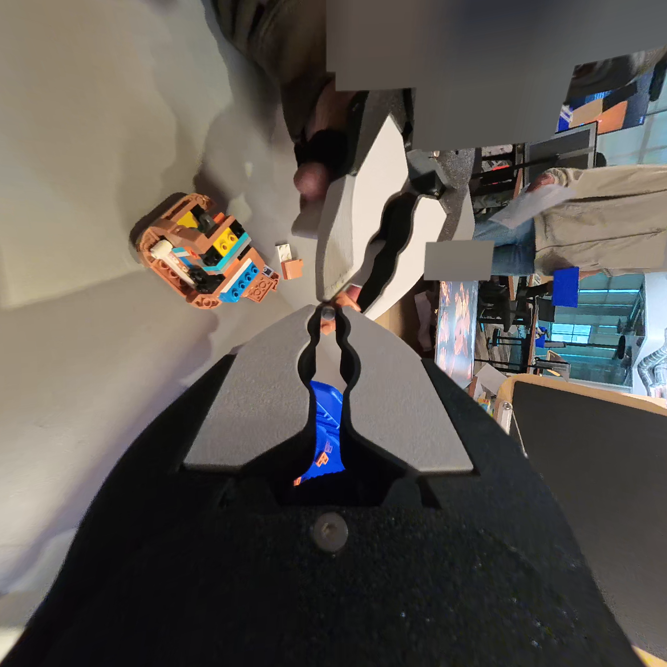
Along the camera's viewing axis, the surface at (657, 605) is 35 centimetres out.
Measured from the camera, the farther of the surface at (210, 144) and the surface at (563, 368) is the surface at (563, 368).
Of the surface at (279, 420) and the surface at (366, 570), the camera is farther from the surface at (279, 420).
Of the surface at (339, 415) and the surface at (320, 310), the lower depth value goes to the surface at (320, 310).
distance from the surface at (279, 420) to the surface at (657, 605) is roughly 57 centimetres
